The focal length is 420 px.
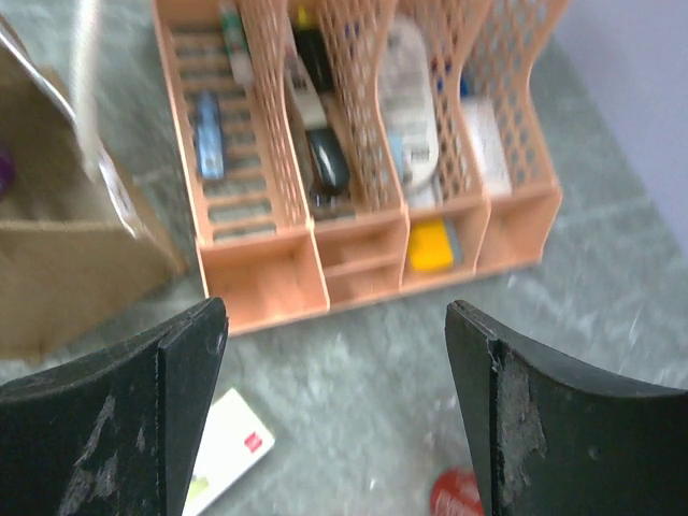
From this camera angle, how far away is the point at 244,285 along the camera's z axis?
1.243 feet

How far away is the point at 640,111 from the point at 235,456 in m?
0.58

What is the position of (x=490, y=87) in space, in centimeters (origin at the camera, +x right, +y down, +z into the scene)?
(14.8, -17.9, 45.0)

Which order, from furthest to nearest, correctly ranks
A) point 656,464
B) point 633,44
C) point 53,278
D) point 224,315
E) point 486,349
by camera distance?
1. point 633,44
2. point 53,278
3. point 224,315
4. point 486,349
5. point 656,464

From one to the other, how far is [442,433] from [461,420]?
24 mm

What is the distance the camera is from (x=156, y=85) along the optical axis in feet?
1.30

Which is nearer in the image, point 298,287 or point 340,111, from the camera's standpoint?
point 298,287

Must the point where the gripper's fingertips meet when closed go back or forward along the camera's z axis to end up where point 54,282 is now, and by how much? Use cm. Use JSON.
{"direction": "forward", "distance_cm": 10.9}

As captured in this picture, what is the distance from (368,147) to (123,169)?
0.22 meters

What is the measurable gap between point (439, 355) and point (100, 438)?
1.253 ft

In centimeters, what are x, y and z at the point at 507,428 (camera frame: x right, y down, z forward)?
(3.5, 3.9, 9.5)

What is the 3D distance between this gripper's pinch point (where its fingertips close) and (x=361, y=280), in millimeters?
248

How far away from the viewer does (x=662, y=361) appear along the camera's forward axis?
0.50 meters

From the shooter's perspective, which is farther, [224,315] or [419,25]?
[419,25]

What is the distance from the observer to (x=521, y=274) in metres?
0.47

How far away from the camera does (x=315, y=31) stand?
1.416ft

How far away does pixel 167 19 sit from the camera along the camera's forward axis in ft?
1.33

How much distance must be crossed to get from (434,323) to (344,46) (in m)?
0.28

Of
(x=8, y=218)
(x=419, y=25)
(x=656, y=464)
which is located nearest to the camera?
(x=656, y=464)

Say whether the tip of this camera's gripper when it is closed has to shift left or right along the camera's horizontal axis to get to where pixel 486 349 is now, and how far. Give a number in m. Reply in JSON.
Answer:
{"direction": "right", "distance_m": 0.038}

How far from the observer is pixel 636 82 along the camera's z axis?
1.642 feet

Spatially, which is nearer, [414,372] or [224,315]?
[224,315]

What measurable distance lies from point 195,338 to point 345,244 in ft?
0.96

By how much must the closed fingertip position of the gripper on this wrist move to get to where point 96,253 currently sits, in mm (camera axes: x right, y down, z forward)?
(-149, -18, 99)

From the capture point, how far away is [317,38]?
431 millimetres

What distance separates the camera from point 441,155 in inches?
16.67

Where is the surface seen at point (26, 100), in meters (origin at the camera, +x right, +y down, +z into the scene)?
(-0.277, -0.131, 0.356)
